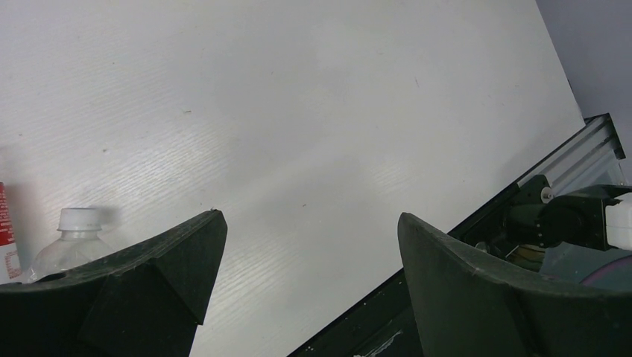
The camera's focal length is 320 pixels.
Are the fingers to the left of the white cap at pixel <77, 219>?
No.

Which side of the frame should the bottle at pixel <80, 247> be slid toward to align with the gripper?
Right.

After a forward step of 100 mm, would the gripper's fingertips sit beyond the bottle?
Yes.

